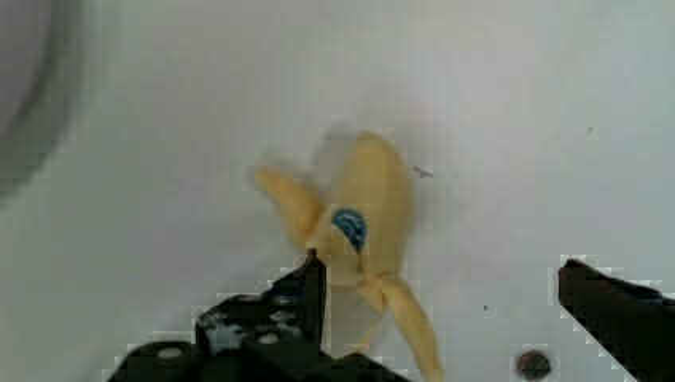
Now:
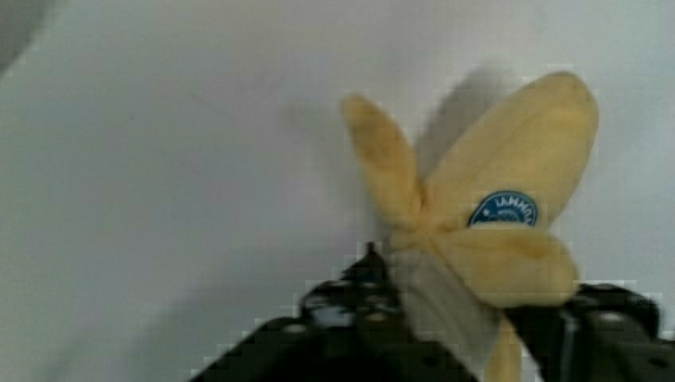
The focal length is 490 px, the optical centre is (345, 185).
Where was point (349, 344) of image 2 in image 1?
on the gripper
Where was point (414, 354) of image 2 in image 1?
on the gripper
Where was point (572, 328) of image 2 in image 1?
on the gripper
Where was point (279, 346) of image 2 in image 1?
on the gripper
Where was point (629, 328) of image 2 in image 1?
on the gripper
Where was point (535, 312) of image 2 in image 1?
on the gripper
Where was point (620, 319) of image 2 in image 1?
on the gripper
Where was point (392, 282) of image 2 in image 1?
on the gripper
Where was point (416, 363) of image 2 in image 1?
on the gripper
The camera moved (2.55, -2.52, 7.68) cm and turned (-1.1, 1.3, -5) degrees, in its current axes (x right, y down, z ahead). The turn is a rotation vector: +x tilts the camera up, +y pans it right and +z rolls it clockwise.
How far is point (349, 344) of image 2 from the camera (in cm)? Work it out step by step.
Same point in image 1: it moves with the camera, so can't triangulate
Depth: about 10.7 cm
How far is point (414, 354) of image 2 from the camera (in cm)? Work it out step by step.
Same point in image 1: it moves with the camera, so can't triangulate
Depth: about 8.9 cm
